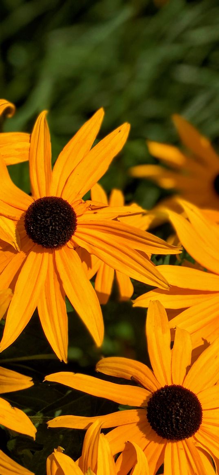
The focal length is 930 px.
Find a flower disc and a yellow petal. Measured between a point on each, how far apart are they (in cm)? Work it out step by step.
Flower disc: pixel (174, 412), depth: about 28.2 cm
Yellow petal: pixel (54, 311), depth: about 29.3 cm
Offset across the image: about 4.8 cm
Depth offset = 29.3 - 28.2 = 1.1 cm
Distance = sqrt(offset across the image^2 + depth offset^2) = sqrt(4.8^2 + 1.1^2) = 4.9 cm
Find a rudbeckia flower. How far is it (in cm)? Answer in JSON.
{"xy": [101, 266], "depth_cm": 33.8}
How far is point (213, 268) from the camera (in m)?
0.323
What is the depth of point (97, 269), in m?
0.333
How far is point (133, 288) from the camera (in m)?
0.332
